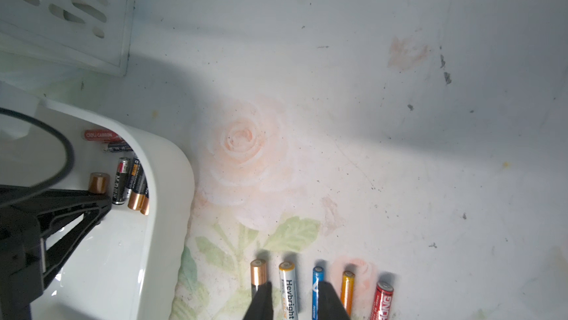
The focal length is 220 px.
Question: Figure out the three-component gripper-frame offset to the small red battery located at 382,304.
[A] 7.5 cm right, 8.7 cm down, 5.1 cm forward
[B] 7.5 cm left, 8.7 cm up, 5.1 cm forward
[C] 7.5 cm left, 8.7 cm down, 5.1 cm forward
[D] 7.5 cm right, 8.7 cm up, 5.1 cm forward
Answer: [A]

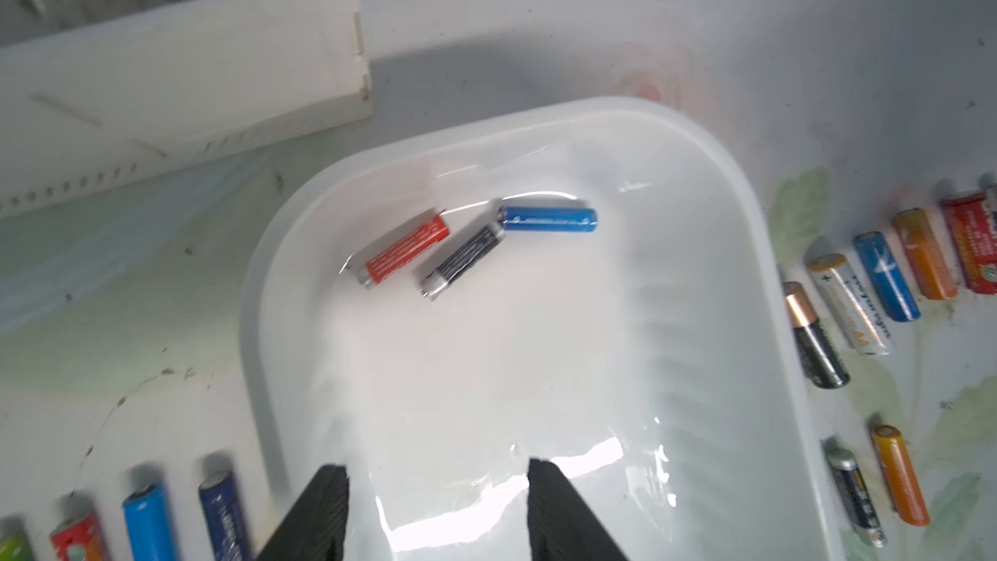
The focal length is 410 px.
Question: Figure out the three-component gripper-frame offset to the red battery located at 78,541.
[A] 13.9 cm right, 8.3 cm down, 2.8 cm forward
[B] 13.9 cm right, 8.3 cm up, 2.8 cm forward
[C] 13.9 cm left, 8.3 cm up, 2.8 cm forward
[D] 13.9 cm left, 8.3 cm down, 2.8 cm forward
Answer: [D]

